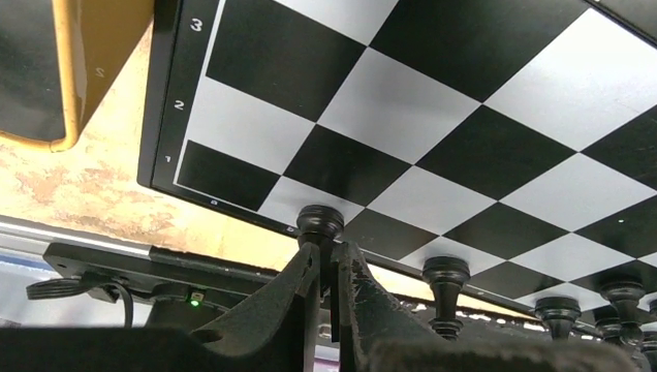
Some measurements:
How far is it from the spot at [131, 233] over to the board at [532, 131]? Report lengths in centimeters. approximately 22.8 centimeters
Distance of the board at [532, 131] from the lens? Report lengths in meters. approximately 0.109 meters
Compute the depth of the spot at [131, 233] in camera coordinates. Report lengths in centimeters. approximately 26.2 centimeters
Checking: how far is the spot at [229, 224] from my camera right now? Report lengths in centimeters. approximately 22.9 centimeters
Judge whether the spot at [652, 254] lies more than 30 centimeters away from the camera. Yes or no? no
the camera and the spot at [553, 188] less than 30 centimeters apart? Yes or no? yes
